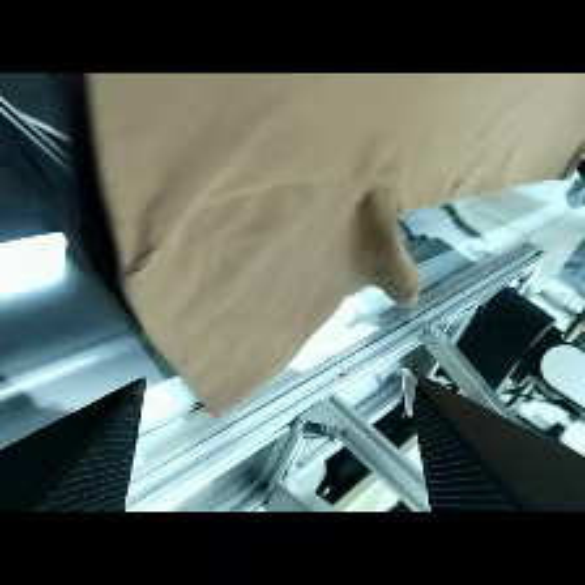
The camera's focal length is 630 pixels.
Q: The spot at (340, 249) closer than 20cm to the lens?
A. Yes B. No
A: B.
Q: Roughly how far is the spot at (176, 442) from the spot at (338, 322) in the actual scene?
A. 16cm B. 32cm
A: A.
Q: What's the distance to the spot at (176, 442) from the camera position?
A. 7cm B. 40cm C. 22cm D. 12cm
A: B.
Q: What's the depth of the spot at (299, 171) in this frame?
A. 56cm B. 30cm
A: B.
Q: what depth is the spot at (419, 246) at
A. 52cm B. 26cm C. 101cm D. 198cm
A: A.
